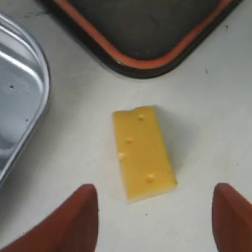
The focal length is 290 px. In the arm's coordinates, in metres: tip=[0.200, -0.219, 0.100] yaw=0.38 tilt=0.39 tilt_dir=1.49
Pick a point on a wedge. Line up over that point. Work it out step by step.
Wedge: at (143, 153)
Where the gripper would land: (136, 179)
Gap right in the picture ≈ 0.006 m
Gap up in the picture ≈ 0.015 m
Picture right, in the arm's axes = (cos(yaw), sin(yaw)) = (cos(0.38), sin(0.38)) = (0.929, 0.371)
Picture up, in the arm's axes = (-sin(yaw), cos(yaw)) = (-0.371, 0.929)
Move = gap right * picture right + gap up * picture up = 0.006 * (0.929, 0.371) + 0.015 * (-0.371, 0.929) = (0.000, 0.016) m
New position = tip + move = (0.200, -0.219) + (0.000, 0.016) = (0.200, -0.203) m
Length of the move = sqrt(0.000^2 + 0.016^2) = 0.016 m
Lined up to begin with (within 0.02 m)? 0.016 < 0.02, so yes
